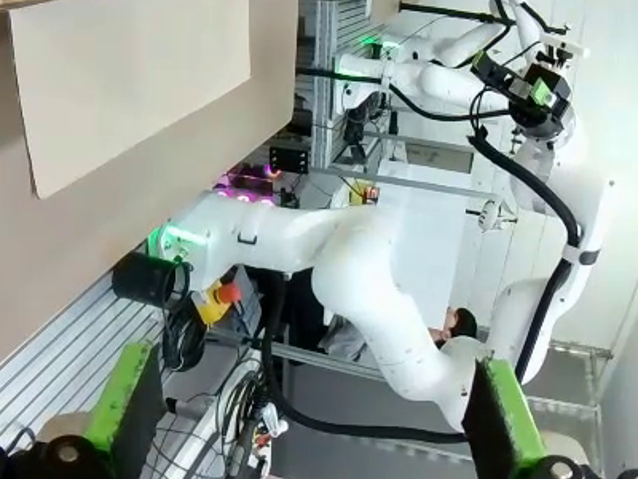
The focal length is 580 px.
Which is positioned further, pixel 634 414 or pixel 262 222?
pixel 634 414

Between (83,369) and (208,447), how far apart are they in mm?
397

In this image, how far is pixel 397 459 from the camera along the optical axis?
3.05m

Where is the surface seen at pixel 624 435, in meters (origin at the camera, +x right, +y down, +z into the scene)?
(1.935, 1.229, 3.165)

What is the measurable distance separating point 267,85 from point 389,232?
32.5 centimetres

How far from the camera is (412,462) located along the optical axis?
3.04 meters

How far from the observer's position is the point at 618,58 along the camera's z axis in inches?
111.01

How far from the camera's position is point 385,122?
9.015 ft

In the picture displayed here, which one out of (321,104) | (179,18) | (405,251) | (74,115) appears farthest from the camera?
(405,251)

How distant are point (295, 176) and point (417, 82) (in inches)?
26.26

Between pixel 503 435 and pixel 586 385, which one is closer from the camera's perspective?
pixel 503 435

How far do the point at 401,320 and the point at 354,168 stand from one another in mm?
1331

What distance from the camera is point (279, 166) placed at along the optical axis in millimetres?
2061

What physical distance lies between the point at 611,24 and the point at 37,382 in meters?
3.16

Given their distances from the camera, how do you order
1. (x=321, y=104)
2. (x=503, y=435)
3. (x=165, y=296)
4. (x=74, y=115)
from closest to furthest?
(x=503, y=435) < (x=74, y=115) < (x=165, y=296) < (x=321, y=104)

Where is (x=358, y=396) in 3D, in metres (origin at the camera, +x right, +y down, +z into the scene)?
(0.221, 0.859, 3.094)

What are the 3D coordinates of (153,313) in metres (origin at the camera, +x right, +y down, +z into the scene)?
(-0.303, 0.139, 1.034)

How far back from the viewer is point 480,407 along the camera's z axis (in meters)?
0.13

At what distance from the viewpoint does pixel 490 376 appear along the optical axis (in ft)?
0.42

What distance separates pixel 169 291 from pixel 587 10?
2.84 m

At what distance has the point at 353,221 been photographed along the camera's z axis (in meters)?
0.96

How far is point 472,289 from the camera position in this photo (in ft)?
12.15
